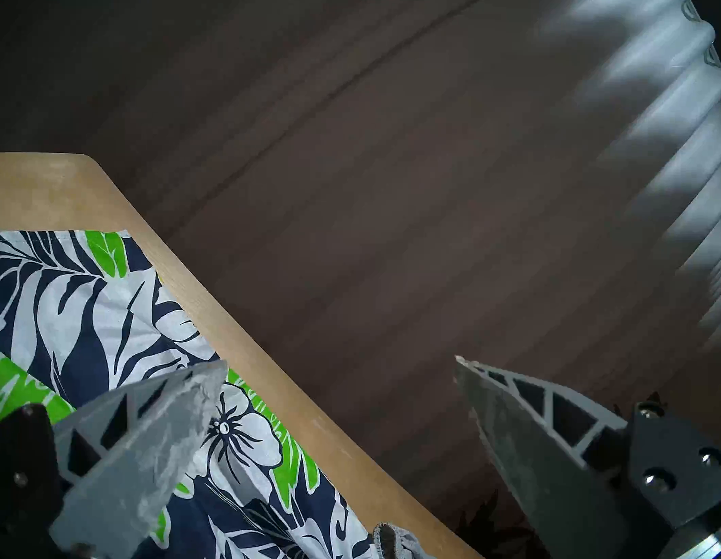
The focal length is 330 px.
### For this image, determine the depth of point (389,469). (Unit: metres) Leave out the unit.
1.219

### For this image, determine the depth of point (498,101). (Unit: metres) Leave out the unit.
0.923

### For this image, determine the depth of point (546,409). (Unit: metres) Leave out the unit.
0.077

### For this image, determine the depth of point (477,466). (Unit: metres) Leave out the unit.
1.283

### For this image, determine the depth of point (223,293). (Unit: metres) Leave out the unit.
0.963

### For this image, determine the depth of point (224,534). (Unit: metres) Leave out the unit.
0.191

